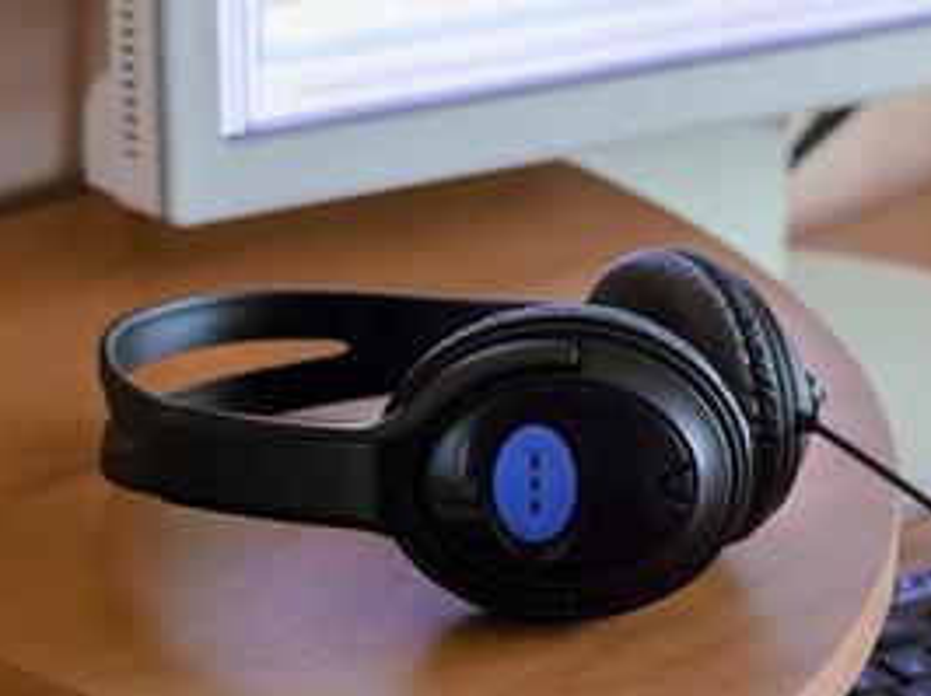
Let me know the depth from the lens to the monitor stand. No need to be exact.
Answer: 1.8 meters
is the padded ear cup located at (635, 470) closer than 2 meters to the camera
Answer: Yes
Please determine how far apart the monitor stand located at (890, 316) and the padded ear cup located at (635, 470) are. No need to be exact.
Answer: 0.5 meters
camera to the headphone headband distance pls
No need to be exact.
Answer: 1.4 meters
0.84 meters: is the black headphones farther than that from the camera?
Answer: Yes
